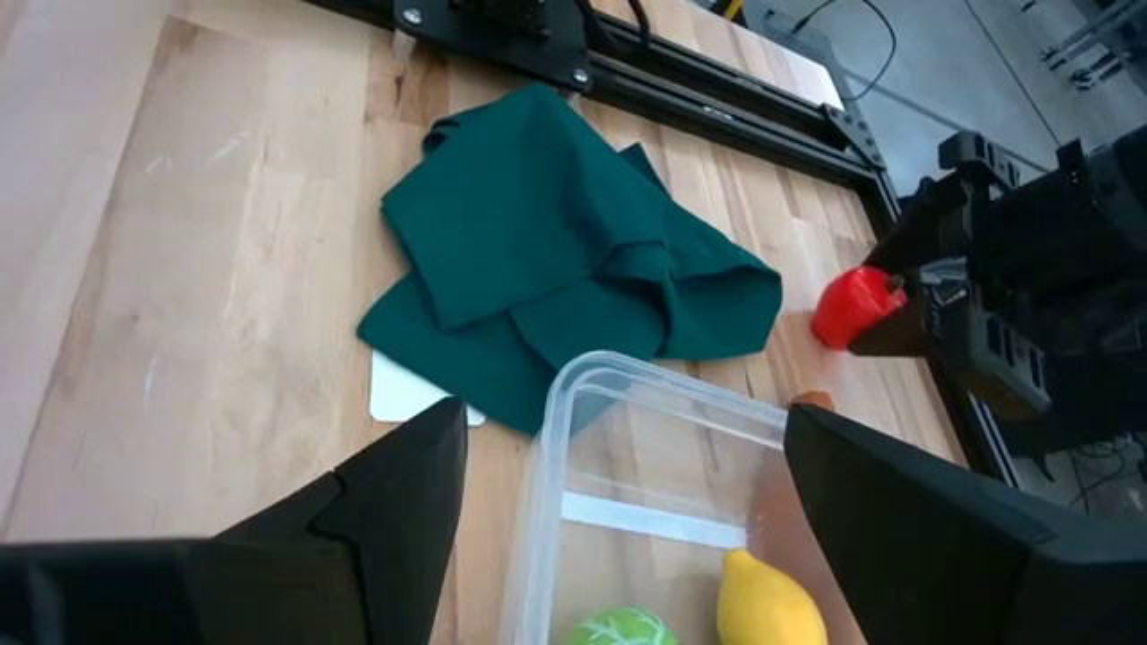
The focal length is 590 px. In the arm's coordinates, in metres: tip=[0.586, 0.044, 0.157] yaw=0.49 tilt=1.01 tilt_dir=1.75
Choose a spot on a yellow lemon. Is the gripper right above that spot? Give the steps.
Yellow lemon: pixel (766, 608)
Going straight down, the gripper lands at: (427, 570)
Offset right in the image ≈ 0.134 m
Offset up in the image ≈ -0.009 m
Image right, in the arm's axes = (cos(yaw), sin(yaw)) = (cos(0.49), sin(0.49)) = (0.882, 0.471)
Image up, in the arm's axes = (-sin(yaw), cos(yaw)) = (-0.471, 0.882)
Move = offset right × image right + offset up × image up = 0.134 × (0.882, 0.471) + (-0.009) × (-0.471, 0.882) = (0.122, 0.055) m
Target = tip + move = (0.586, 0.044) + (0.122, 0.055) = (0.708, 0.099) m
Length of the move = √(0.122² + 0.055²) = 0.134 m
Lined up (within 0.02 m)? 0.134 ≥ 0.02, so no
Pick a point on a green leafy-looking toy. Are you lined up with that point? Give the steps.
Green leafy-looking toy: pixel (635, 620)
Going straight down, the gripper lands at: (427, 570)
Offset right in the image ≈ 0.071 m
Offset up in the image ≈ -0.018 m
Image right, in the arm's axes = (cos(yaw), sin(yaw)) = (cos(0.49), sin(0.49)) = (0.882, 0.471)
Image up, in the arm's axes = (-sin(yaw), cos(yaw)) = (-0.471, 0.882)
Move = offset right × image right + offset up × image up = 0.071 × (0.882, 0.471) + (-0.018) × (-0.471, 0.882) = (0.071, 0.018) m
Target = tip + move = (0.586, 0.044) + (0.071, 0.018) = (0.657, 0.062) m
Length of the move = √(0.071² + 0.018²) = 0.073 m
Lined up (within 0.02 m)? 0.073 ≥ 0.02, so no
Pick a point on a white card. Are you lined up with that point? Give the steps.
White card: pixel (404, 393)
Going straight down, the gripper lands at: (427, 570)
Offset right in the image ≈ -0.020 m
Offset up in the image ≈ 0.067 m
Image right, in the arm's axes = (cos(yaw), sin(yaw)) = (cos(0.49), sin(0.49)) = (0.882, 0.471)
Image up, in the arm's axes = (-sin(yaw), cos(yaw)) = (-0.471, 0.882)
Move = offset right × image right + offset up × image up = -0.020 × (0.882, 0.471) + 0.067 × (-0.471, 0.882) = (-0.049, 0.050) m
Target = tip + move = (0.586, 0.044) + (-0.049, 0.050) = (0.537, 0.094) m
Length of the move = √((-0.049)² + 0.050²) = 0.070 m
Lined up (within 0.02 m)? 0.070 ≥ 0.02, so no
